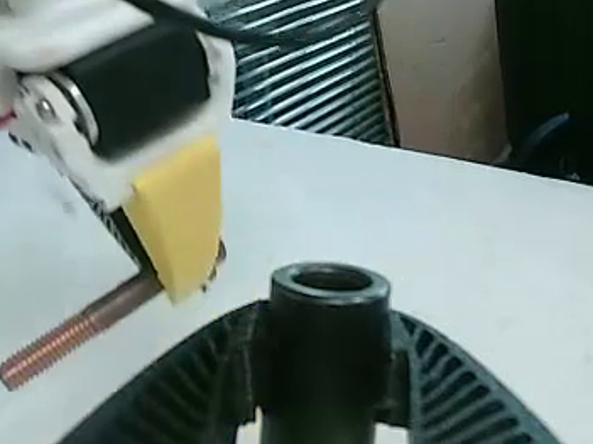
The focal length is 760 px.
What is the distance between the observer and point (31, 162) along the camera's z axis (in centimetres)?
65.9

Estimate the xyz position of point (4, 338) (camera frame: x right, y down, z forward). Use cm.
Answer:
(-16.0, 6.4, 43.5)

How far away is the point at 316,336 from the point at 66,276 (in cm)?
39.4

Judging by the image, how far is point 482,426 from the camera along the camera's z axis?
99 millimetres

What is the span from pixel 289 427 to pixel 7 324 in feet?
1.169

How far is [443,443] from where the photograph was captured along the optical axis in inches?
3.81

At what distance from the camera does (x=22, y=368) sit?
22.6cm

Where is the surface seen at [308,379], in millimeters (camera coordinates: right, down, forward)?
(2, 26, 125)

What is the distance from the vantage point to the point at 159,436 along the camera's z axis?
0.100 m

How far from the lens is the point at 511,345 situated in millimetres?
376

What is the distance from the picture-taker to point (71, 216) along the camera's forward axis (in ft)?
1.850

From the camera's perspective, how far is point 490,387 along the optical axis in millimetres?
108

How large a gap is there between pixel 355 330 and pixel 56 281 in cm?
39.3

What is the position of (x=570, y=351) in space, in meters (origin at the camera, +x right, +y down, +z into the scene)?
(0.134, 0.064, 0.367)

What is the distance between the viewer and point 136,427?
102mm

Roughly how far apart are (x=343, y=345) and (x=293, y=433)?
18 mm
